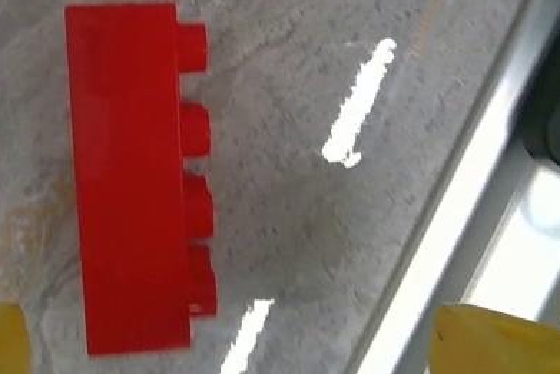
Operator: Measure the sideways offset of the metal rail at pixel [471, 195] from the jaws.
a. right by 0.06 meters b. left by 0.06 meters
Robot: a.
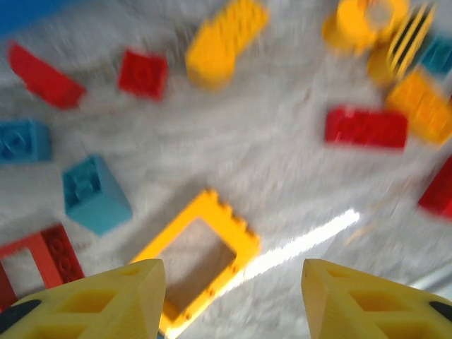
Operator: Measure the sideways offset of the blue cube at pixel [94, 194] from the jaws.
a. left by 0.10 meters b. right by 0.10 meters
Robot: a.
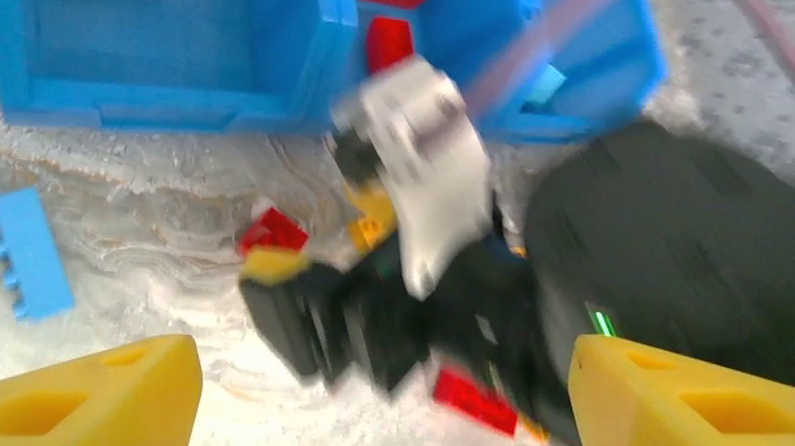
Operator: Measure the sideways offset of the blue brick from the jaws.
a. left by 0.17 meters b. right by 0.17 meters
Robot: a.
